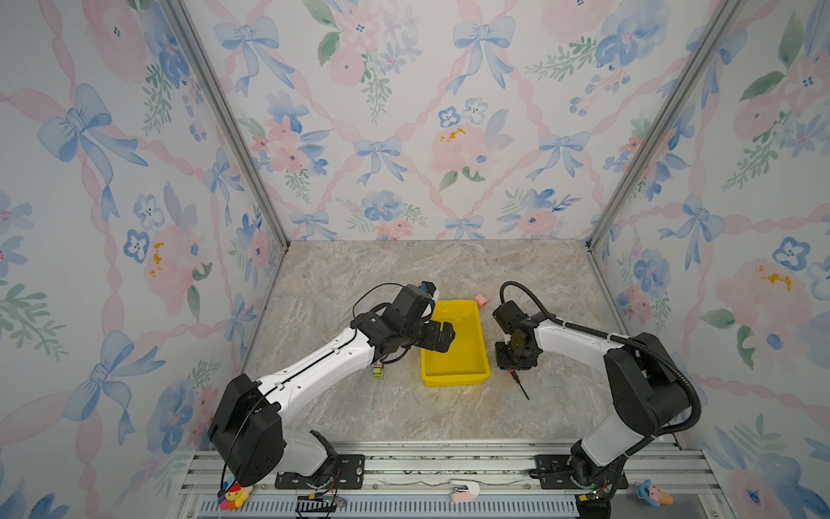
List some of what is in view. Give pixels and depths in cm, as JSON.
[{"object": "small green grey toy", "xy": [378, 367], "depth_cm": 88.9}, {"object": "blue pink small toy", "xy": [646, 490], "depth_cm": 70.6}, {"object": "aluminium front rail frame", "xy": [431, 476], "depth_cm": 75.9}]
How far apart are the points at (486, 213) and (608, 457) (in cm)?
79.8
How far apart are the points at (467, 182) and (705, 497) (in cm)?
100.2
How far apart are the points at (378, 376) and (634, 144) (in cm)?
100.5
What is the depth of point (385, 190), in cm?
109.1
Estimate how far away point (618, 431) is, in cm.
54.9
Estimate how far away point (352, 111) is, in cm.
89.5
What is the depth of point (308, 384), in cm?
46.4
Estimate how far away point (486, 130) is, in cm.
93.6
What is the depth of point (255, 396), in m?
0.447
